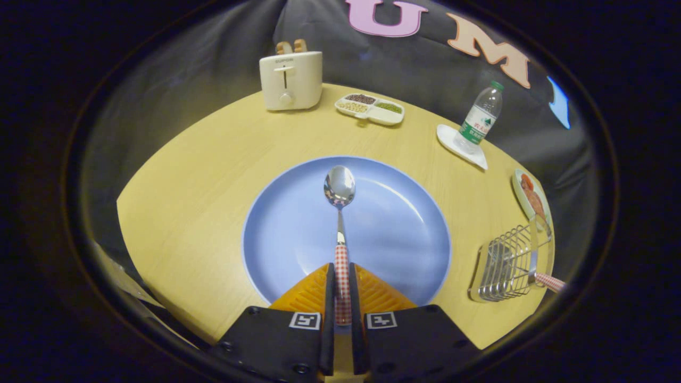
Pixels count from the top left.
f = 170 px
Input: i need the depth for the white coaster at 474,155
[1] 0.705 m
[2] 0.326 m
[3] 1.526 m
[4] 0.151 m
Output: 2
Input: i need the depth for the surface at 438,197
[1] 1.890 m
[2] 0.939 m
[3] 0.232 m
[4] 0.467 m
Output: 3
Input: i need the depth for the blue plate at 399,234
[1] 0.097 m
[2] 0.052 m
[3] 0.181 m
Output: 3
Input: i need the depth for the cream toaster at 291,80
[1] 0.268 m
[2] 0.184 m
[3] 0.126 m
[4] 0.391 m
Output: 1
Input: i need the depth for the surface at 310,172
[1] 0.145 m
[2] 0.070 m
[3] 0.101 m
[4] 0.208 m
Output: 4
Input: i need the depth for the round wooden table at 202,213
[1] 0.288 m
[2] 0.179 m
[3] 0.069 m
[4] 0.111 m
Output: 2
